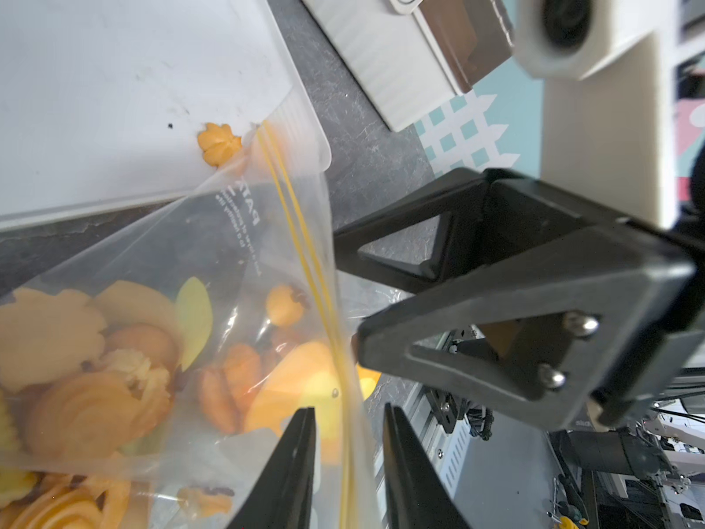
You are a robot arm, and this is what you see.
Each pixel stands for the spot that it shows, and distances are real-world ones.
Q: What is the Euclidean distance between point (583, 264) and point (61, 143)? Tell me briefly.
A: They're about 25.5 cm apart.
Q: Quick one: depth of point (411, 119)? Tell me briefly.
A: About 50.1 cm.
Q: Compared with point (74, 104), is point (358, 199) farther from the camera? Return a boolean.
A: True
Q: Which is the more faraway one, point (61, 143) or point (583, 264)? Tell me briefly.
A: That would be point (61, 143).
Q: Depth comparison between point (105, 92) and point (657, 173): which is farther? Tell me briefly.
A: Point (105, 92) is further away.
